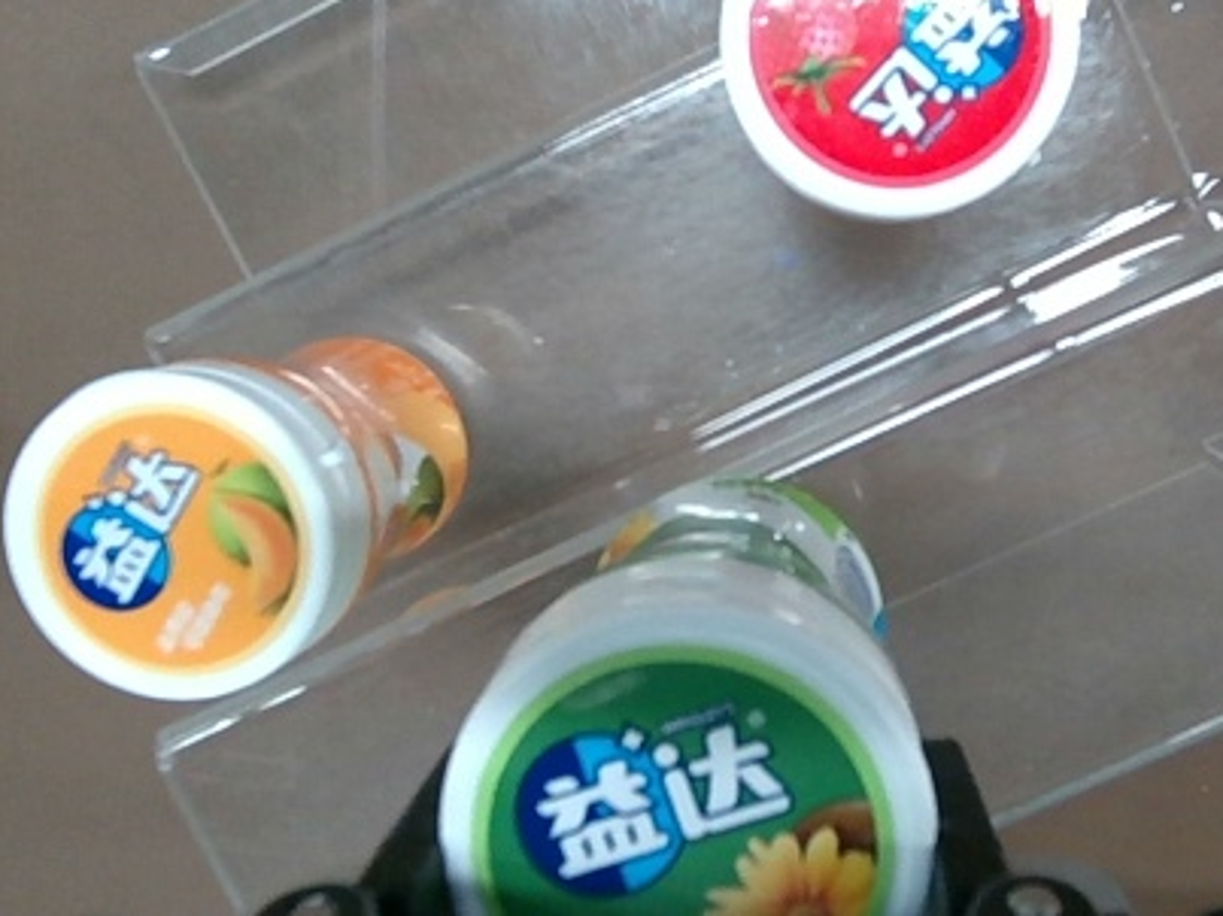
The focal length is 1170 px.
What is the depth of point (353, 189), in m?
0.349
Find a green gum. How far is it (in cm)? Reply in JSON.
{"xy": [681, 853], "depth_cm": 12.2}
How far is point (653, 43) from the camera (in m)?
0.341
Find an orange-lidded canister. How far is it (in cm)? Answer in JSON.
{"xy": [180, 526], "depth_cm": 18.7}
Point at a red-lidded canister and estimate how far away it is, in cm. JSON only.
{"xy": [902, 34], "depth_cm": 17.7}
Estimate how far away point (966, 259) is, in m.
0.343
